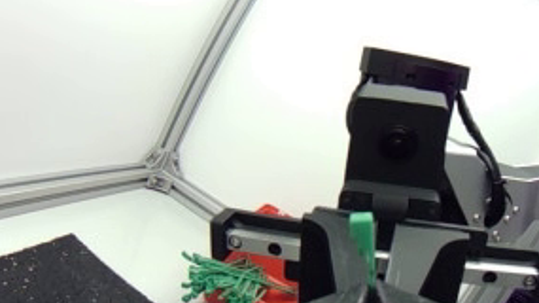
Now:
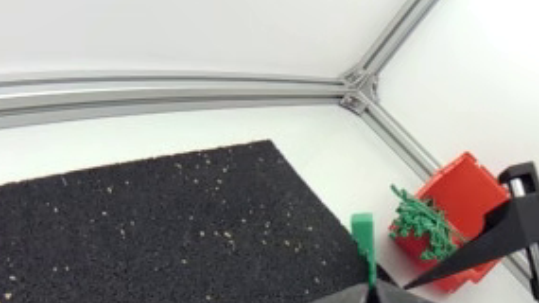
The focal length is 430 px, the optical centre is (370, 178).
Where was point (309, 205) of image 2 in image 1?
[114, 288]
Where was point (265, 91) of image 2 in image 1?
[65, 188]
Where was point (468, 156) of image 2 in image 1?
[268, 207]
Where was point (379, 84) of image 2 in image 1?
[180, 159]
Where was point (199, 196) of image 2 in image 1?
[9, 296]
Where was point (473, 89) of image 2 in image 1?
[267, 142]
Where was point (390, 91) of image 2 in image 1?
[192, 163]
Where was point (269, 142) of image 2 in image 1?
[71, 236]
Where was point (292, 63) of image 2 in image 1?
[88, 155]
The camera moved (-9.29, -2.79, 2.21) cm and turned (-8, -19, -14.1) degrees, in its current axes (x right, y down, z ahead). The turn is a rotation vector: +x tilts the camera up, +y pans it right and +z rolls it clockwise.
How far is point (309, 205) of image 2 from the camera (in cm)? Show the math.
Match in image 1: (114, 288)
Lens distortion: too large to triangulate
Estimated depth ≈ 52.9 cm
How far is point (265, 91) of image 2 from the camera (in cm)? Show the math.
Match in image 1: (65, 188)
Lens distortion: too large to triangulate
Estimated depth ≈ 64.0 cm
